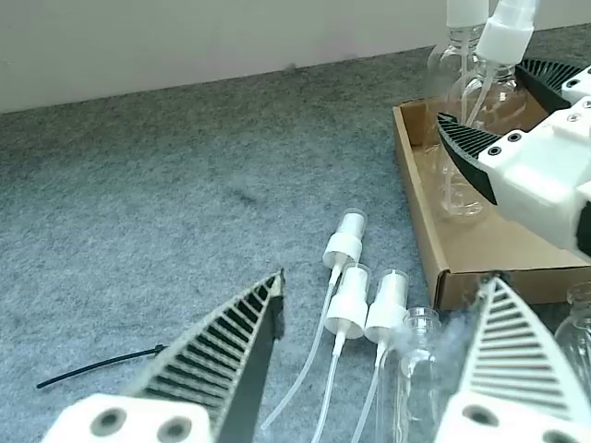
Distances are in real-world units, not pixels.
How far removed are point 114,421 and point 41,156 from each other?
41.6 cm

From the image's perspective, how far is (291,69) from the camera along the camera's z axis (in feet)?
1.462

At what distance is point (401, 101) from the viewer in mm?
379

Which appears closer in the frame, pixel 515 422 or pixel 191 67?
pixel 515 422

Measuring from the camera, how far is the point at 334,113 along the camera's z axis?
1.256 feet

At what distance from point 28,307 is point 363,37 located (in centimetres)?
38.0

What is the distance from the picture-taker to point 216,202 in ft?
1.089

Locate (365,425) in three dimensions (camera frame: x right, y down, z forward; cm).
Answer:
(3.5, 10.3, 21.0)

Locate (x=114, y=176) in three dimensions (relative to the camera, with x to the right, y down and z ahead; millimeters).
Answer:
(-161, -39, 374)

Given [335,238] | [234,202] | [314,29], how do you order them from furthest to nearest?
[314,29] > [234,202] > [335,238]

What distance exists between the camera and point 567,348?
215mm

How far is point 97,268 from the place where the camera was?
1.008 ft

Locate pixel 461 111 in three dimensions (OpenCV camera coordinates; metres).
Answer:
(0.092, -0.061, 0.231)

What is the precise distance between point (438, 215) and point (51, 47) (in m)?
0.417

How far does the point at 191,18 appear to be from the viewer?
0.412 m

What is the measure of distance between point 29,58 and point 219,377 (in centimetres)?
48.4

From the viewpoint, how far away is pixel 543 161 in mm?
166

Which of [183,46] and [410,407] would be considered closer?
[410,407]

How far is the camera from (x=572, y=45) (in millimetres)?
394

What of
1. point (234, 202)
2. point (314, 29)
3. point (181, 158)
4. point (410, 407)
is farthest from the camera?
point (314, 29)

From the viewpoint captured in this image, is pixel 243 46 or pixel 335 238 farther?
pixel 243 46

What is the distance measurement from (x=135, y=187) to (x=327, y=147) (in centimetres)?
16.8
